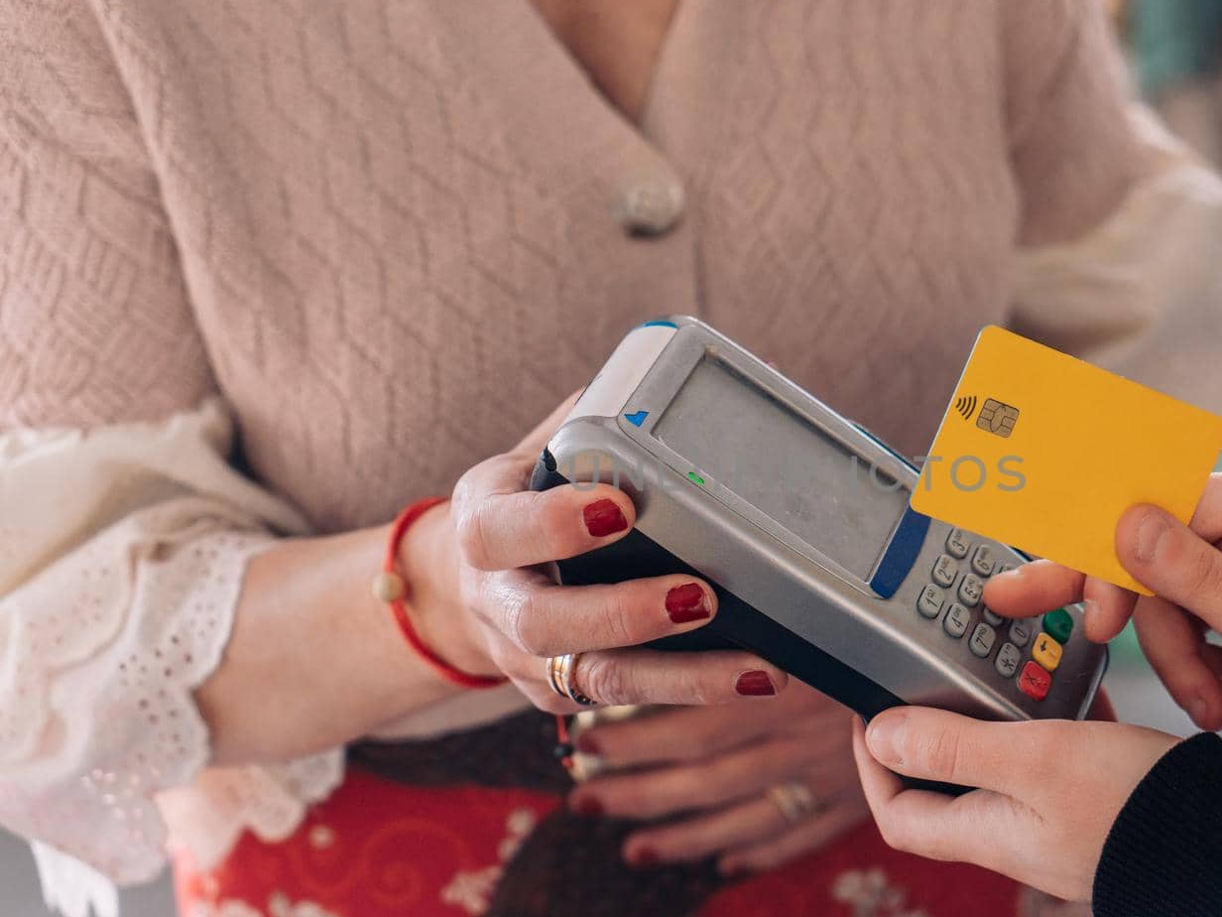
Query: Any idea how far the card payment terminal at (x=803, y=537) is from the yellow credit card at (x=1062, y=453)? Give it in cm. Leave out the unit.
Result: 8
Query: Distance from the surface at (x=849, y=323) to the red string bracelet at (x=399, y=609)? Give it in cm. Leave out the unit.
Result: 20
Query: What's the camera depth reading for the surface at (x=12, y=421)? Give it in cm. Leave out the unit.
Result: 53
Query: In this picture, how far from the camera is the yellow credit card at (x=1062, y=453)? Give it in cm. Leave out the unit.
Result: 43
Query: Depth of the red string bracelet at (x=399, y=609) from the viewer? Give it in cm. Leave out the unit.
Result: 52
